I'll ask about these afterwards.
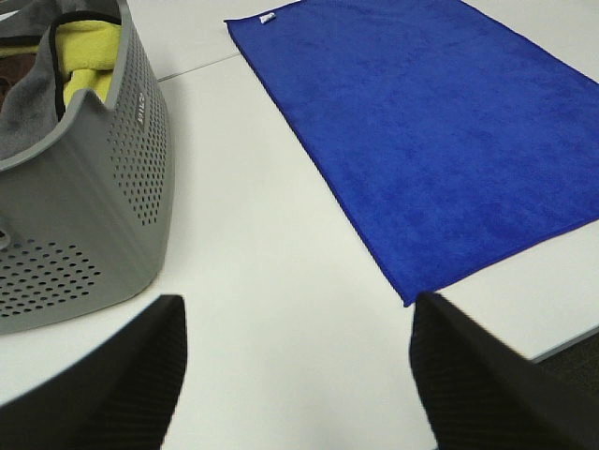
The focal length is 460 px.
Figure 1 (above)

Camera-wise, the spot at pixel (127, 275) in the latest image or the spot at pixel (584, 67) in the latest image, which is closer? spot at pixel (127, 275) in the latest image
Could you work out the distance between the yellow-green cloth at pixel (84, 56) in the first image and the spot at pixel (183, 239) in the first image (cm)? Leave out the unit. 22.4
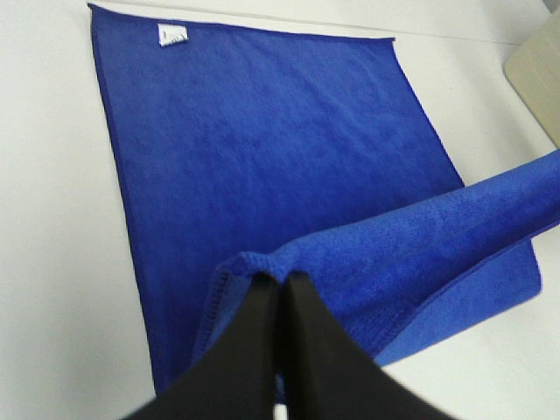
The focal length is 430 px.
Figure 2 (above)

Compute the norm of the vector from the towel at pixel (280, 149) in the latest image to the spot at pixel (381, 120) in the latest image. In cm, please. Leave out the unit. 13.5
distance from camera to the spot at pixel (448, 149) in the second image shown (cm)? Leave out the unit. 48.7
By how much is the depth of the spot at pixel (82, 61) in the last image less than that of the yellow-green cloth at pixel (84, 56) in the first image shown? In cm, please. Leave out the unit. 14.4
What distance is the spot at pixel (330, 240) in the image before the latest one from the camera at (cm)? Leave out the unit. 45.7
